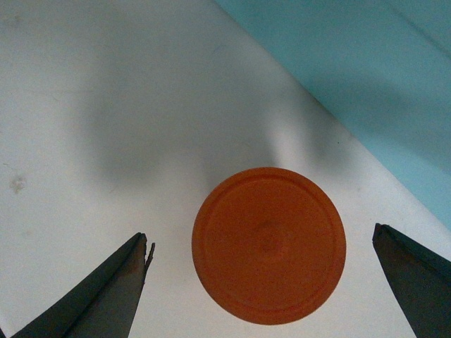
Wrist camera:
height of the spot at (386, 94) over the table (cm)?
Around 5.1 centimeters.
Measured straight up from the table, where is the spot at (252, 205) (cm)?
Around 8.1 centimeters.
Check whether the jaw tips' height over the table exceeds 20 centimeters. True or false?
False.
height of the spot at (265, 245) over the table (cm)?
Around 8.1 centimeters.
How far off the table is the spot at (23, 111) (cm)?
Around 0.0 centimeters.
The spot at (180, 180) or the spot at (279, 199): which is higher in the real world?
The spot at (279, 199).
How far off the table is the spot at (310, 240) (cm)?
Around 8.2 centimeters.
